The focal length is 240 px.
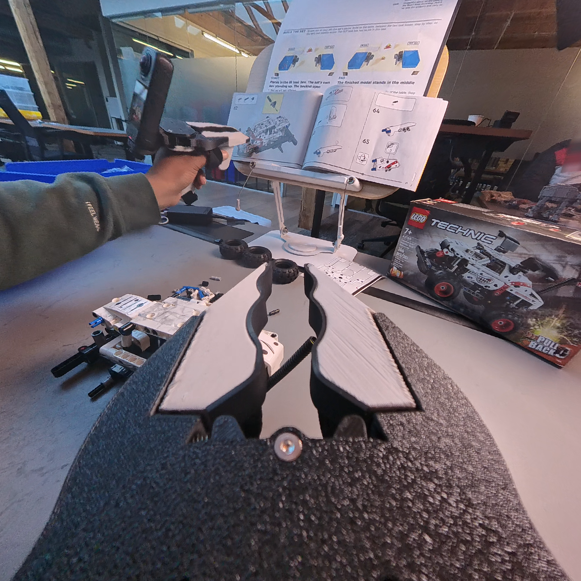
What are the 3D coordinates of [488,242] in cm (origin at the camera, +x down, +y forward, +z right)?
(-6.4, 32.9, 26.8)

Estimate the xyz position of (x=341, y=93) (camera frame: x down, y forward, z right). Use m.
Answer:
(-0.303, 0.374, 0.079)

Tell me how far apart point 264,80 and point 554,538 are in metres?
0.674

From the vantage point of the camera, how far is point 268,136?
0.449 m

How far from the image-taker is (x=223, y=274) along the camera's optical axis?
428 millimetres

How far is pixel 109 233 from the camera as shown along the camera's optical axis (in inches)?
12.98

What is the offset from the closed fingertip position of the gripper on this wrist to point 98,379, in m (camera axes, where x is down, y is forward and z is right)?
(0.100, 0.083, -0.186)

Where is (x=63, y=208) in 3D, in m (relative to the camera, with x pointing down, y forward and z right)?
(-0.098, 0.289, -0.270)

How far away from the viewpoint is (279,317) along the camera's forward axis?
34.2 cm

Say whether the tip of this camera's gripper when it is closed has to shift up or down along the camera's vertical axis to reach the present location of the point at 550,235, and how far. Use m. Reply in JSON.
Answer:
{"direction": "up", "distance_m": 0.049}

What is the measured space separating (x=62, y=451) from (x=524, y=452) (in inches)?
14.81

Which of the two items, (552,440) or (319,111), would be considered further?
(319,111)

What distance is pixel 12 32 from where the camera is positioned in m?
3.790

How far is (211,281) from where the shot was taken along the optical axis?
1.328ft

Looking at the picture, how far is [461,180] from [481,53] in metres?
2.214

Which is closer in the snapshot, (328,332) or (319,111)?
(328,332)

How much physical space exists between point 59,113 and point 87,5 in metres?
2.183

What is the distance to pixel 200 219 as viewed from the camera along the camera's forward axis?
63.5 centimetres

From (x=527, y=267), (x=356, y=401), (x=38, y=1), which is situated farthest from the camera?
(x=38, y=1)

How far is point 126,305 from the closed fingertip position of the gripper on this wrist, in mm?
157

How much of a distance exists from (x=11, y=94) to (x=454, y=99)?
20.220ft

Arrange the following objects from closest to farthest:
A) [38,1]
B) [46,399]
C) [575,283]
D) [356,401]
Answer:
[356,401]
[46,399]
[575,283]
[38,1]

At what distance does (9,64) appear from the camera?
3.884 m

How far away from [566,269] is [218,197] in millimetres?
4035

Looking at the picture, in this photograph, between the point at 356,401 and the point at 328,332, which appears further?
the point at 328,332

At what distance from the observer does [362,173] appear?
38.0 centimetres

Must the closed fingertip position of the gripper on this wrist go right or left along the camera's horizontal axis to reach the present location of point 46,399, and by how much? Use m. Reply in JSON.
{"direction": "left", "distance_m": 0.215}
